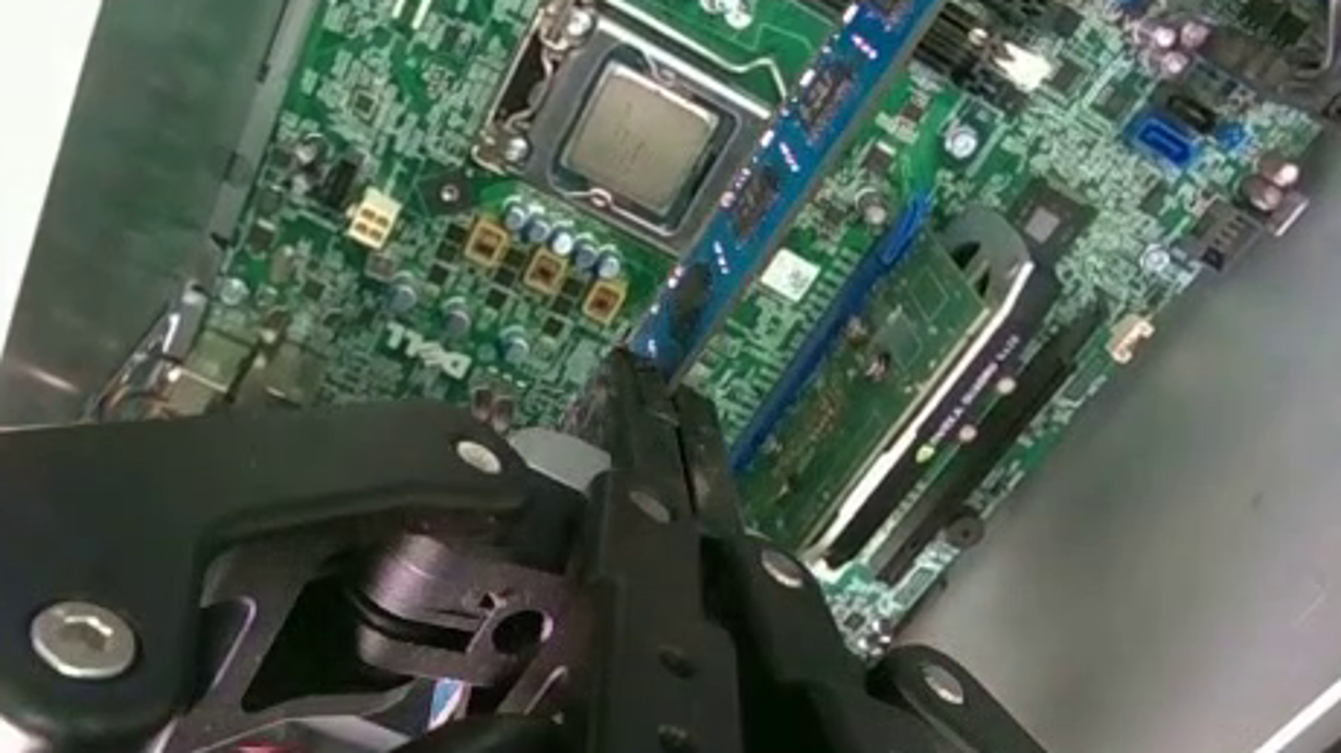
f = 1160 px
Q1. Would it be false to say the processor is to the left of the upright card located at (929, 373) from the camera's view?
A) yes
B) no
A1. B

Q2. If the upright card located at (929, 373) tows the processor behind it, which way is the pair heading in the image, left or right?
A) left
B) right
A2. B

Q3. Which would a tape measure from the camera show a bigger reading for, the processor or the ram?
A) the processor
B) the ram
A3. A

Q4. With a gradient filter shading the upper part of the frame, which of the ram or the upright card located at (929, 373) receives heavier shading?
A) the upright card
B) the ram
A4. B

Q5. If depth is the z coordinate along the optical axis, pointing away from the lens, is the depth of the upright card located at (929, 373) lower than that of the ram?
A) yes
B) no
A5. B

